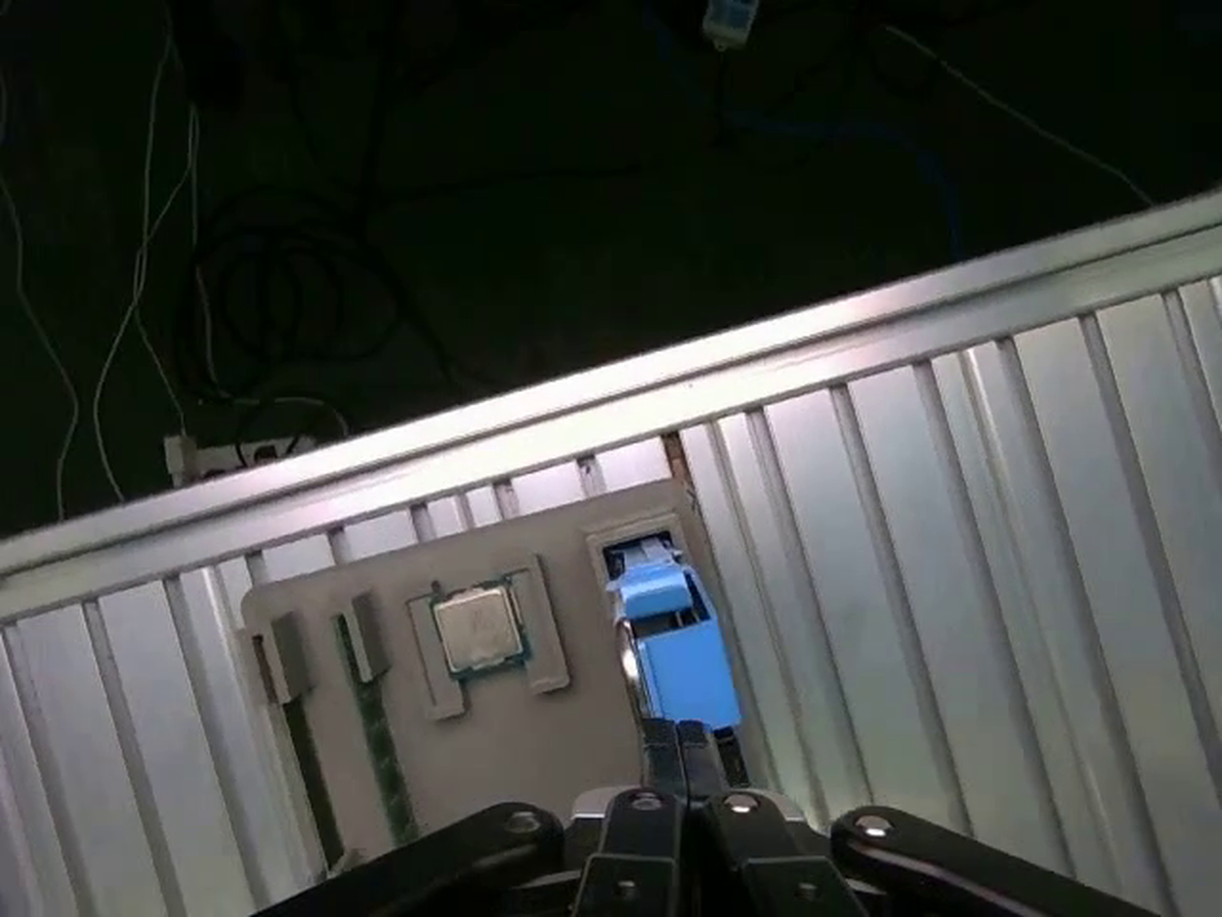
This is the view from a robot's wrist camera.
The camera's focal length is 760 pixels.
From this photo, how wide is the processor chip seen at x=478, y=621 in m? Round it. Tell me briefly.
Close to 0.03 m.
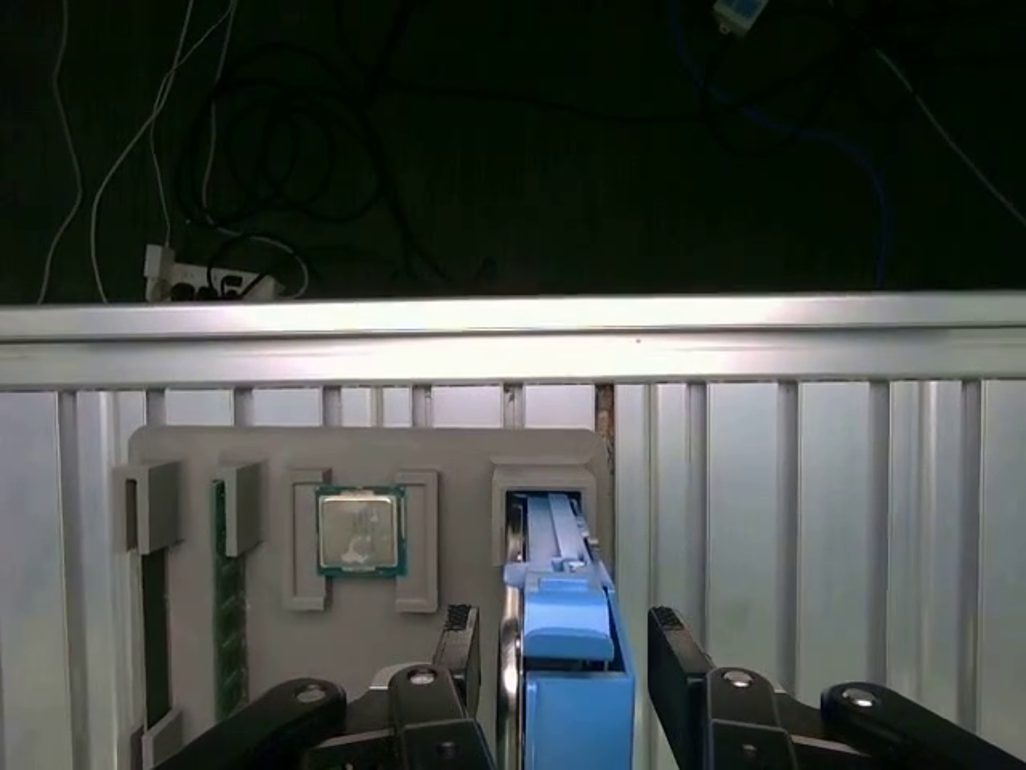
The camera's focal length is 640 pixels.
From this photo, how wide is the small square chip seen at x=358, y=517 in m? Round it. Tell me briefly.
Close to 0.04 m.
